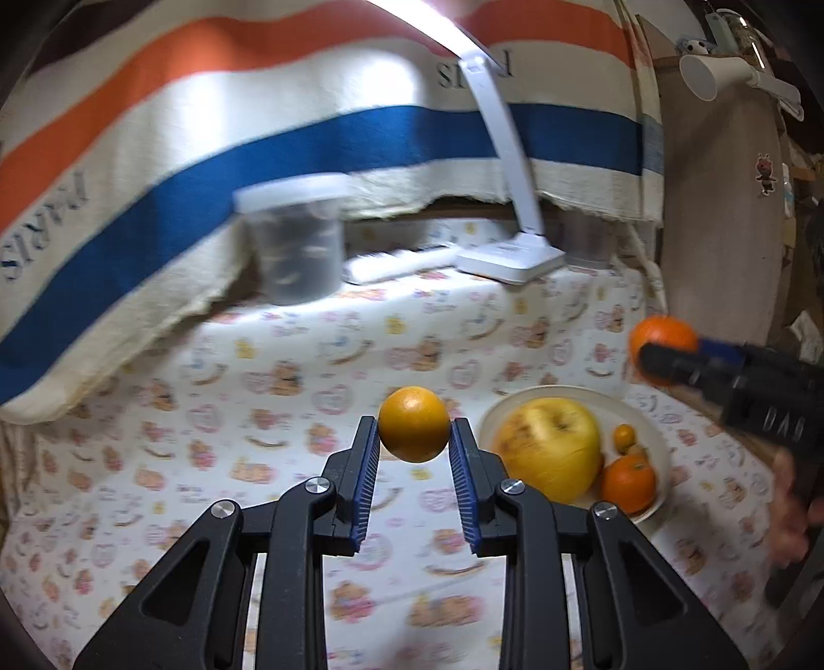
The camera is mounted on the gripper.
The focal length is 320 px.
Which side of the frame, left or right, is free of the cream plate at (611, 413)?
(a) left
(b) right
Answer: a
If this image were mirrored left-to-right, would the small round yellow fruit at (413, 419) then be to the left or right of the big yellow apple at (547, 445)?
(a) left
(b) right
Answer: b
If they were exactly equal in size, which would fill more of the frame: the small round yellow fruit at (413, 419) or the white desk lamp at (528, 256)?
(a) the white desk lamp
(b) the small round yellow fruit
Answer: b
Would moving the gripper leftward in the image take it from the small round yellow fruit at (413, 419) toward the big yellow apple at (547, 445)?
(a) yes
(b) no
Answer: b
